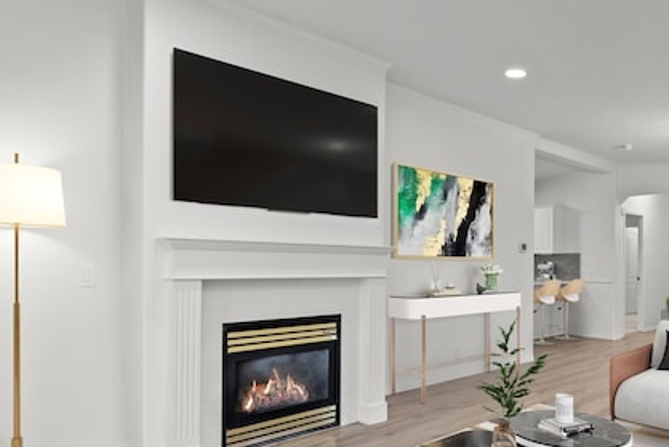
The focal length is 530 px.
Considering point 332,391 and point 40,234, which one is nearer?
point 40,234

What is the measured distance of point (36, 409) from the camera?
3.12 meters

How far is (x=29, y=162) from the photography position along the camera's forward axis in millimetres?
3220

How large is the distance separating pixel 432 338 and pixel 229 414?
2.35 m

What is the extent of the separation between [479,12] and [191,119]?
1885 mm

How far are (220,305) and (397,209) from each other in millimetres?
2022

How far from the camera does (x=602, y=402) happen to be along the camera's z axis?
4191mm

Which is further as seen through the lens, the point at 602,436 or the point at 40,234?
the point at 40,234

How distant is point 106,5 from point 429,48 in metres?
2.13

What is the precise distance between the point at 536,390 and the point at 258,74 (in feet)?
11.9

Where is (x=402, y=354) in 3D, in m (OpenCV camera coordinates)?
(0.64, 1.23, 4.84)

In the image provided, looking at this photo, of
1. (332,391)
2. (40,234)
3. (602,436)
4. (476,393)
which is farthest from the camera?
(476,393)

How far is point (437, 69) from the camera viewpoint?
14.5 ft

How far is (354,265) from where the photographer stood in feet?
12.9

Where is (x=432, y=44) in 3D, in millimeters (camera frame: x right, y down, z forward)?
(727, -1293, 3907)

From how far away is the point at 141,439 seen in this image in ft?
10.1

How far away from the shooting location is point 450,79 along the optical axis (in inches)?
182

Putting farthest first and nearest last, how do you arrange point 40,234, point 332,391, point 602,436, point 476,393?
point 476,393 → point 332,391 → point 40,234 → point 602,436

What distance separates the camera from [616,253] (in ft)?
25.7

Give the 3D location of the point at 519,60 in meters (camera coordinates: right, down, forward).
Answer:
(1.44, -1.26, 4.09)

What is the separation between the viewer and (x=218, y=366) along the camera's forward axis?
11.1 ft

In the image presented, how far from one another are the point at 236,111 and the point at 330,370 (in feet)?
6.31

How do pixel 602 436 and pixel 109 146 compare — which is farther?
pixel 109 146
